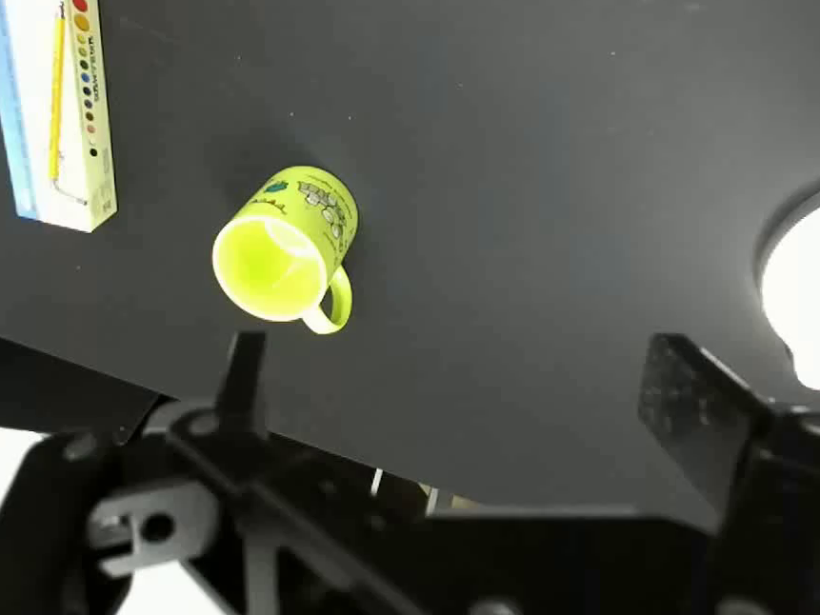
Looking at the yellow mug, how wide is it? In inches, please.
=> It's about 3.8 inches across.
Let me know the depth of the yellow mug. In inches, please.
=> 21.5 inches or so.
